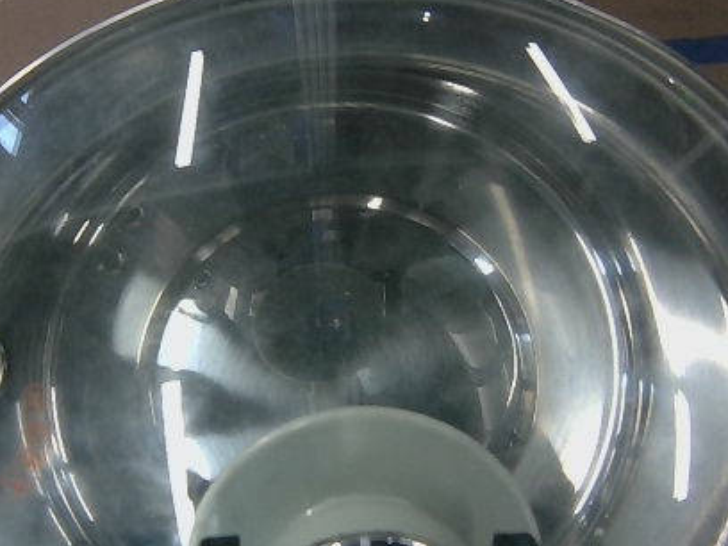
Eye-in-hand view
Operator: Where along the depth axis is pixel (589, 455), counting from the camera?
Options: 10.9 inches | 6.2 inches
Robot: 10.9 inches
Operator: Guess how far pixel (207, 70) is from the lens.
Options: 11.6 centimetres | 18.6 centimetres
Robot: 18.6 centimetres
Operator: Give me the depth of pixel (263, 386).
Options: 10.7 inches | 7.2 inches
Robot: 10.7 inches
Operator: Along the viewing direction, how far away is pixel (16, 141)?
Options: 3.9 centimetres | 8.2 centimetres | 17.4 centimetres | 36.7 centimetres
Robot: 17.4 centimetres
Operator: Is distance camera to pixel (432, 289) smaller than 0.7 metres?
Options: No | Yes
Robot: Yes
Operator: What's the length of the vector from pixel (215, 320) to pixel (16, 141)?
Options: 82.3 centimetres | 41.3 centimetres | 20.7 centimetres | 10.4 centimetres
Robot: 10.4 centimetres
